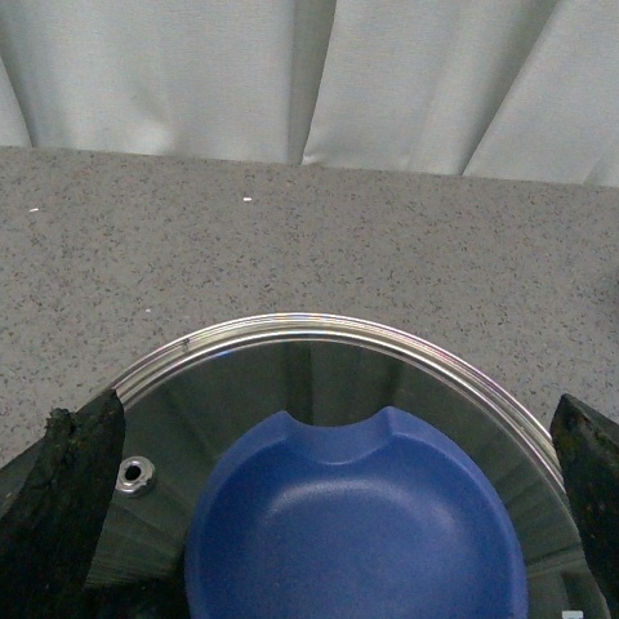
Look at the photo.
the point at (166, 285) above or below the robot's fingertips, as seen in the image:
above
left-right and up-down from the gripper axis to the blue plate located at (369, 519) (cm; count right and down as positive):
0.5, 1.3
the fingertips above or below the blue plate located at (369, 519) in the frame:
above
